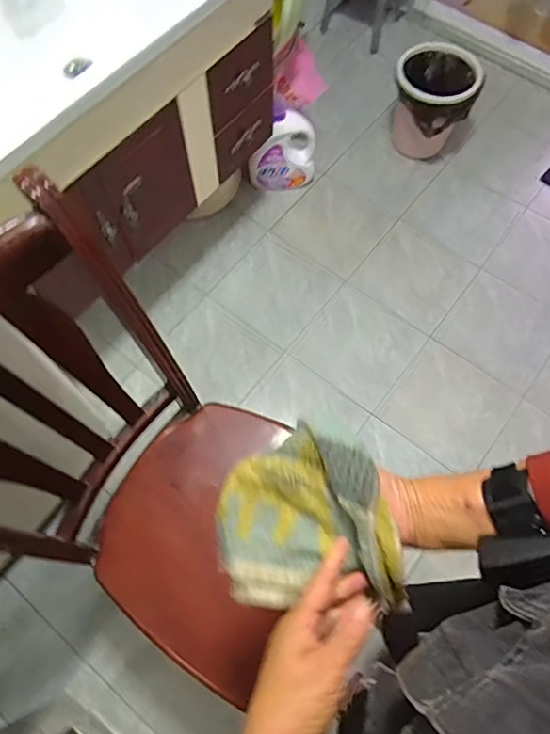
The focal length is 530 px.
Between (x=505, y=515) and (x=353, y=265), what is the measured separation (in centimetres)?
134.0

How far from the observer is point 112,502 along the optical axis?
922mm

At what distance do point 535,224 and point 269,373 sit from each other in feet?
3.325

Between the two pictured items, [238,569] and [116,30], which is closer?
[238,569]

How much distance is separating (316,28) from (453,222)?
3.387ft

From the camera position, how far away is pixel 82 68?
1.070 meters

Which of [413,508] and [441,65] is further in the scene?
[441,65]

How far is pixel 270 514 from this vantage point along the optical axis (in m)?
0.479

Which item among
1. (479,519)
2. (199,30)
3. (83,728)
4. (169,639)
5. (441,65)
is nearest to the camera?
(479,519)

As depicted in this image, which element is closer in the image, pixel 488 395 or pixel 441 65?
pixel 488 395

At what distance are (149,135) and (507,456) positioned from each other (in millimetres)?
1189

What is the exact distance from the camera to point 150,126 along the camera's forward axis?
105.3cm

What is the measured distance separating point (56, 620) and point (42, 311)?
3.058 ft

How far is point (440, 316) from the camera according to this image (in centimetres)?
158.9

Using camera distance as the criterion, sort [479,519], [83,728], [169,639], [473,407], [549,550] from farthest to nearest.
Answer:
[473,407]
[83,728]
[169,639]
[479,519]
[549,550]

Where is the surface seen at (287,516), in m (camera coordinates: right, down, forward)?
(0.011, 0.135, 0.476)

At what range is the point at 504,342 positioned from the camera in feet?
5.181

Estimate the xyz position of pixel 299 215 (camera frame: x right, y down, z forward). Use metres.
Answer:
(0.079, -0.500, 1.738)

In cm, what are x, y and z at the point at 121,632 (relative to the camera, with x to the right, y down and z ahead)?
(-36.4, 62.8, 124.3)

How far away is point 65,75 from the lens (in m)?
1.057

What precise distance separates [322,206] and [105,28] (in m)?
0.877

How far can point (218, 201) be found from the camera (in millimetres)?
1689

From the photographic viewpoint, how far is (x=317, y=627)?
0.383m
